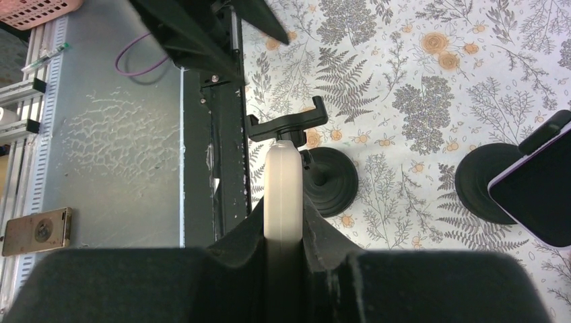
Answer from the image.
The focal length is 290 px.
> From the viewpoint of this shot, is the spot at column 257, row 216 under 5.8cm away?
no
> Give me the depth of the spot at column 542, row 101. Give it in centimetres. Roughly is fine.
41cm
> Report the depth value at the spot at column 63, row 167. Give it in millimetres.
618mm
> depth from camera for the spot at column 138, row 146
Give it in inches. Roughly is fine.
23in
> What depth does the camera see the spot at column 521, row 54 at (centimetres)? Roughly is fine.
43cm
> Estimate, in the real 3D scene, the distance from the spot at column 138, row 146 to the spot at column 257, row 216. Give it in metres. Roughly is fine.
0.55m
